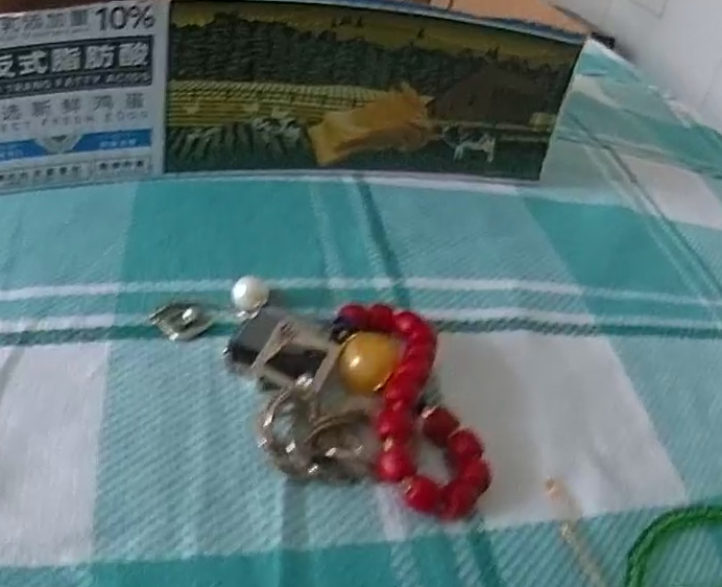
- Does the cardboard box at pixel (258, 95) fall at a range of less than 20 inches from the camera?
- yes
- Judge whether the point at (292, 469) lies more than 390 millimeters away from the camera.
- no
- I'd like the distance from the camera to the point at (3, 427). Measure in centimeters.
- about 15.3 centimeters
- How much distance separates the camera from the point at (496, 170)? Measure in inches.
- about 12.4 inches
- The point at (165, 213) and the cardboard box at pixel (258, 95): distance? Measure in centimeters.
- about 6.1 centimeters
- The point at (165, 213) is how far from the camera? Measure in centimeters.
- about 24.5 centimeters
